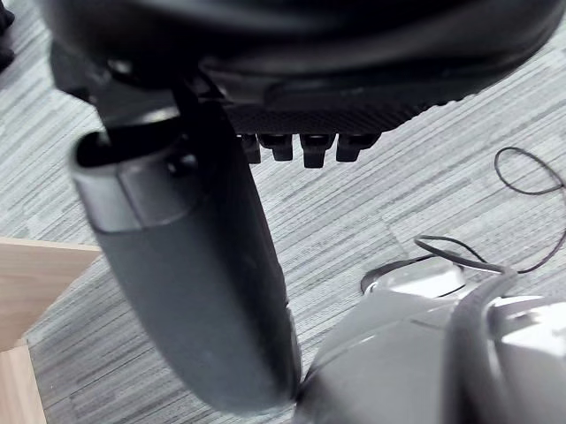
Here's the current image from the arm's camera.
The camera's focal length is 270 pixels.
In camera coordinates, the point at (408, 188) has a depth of 58.6 cm.
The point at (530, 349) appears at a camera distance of 8.8 cm.
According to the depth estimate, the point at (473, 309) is 10.6 cm from the camera.
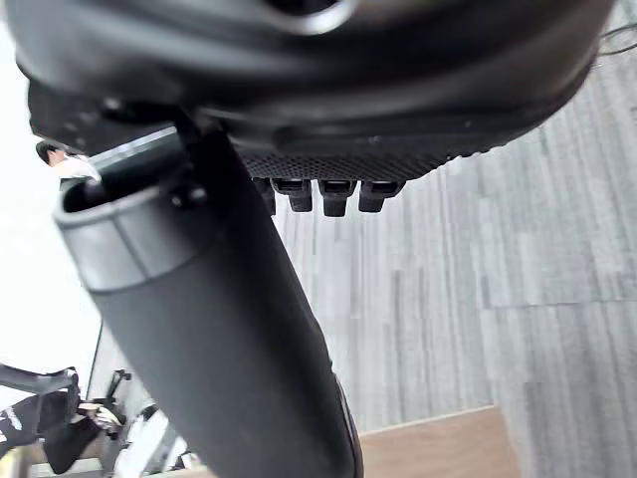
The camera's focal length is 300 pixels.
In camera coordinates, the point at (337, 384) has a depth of 8.1 cm.
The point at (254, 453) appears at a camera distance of 6.2 cm.
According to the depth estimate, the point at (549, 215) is 57.9 cm from the camera.
